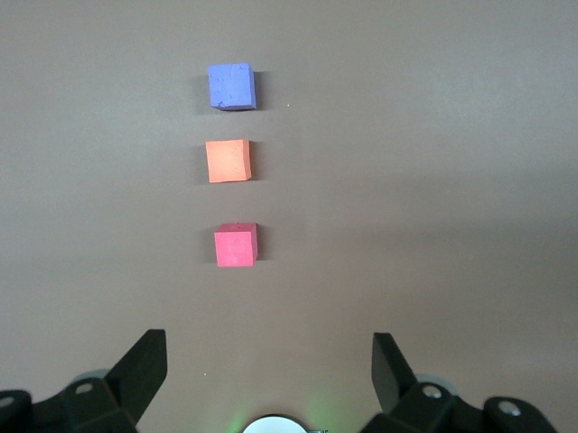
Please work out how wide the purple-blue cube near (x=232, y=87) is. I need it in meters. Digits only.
0.068
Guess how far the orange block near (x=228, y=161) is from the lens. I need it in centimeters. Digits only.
53.8
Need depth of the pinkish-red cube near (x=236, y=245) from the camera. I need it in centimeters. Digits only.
56.8
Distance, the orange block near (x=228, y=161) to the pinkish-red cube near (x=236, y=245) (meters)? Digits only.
0.135
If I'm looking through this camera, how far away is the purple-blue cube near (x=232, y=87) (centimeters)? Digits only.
51.6
